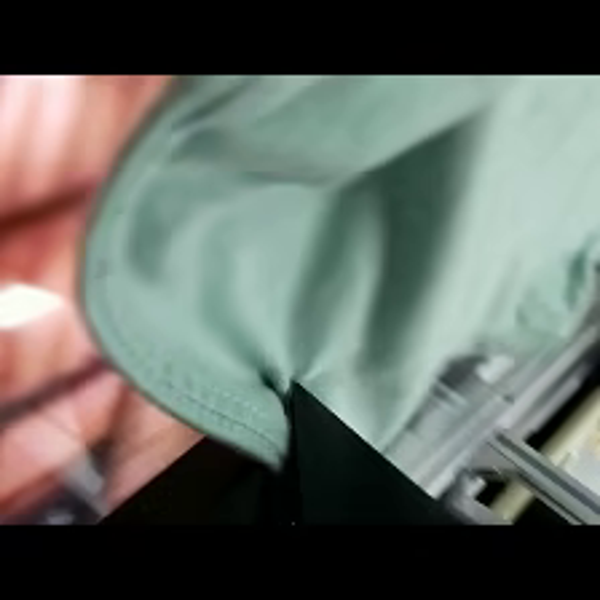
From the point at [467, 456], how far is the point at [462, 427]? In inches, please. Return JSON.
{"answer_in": 0.9}
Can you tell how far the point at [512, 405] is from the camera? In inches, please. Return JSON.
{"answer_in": 20.3}
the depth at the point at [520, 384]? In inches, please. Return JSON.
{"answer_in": 20.2}
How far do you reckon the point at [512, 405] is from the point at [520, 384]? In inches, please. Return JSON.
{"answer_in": 0.7}
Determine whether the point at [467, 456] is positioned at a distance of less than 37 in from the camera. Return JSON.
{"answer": true}
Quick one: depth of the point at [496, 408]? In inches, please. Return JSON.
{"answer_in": 19.5}
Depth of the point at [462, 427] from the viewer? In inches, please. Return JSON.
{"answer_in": 18.4}
